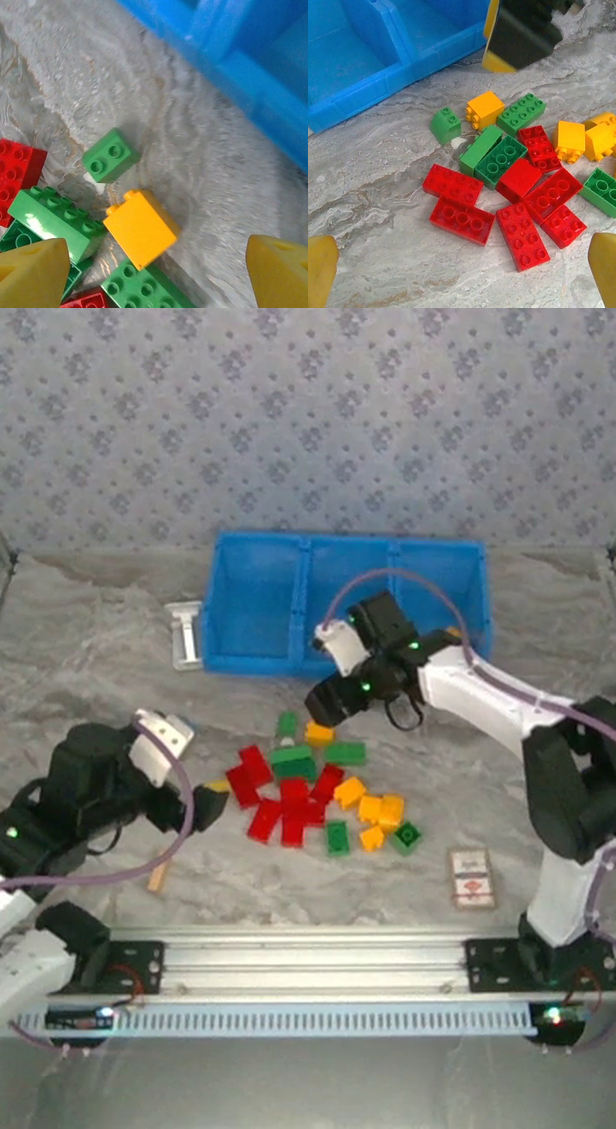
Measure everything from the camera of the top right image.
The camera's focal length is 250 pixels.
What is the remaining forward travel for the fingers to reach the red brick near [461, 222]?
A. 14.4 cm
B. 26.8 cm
A.
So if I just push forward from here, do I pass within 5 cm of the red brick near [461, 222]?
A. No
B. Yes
A.
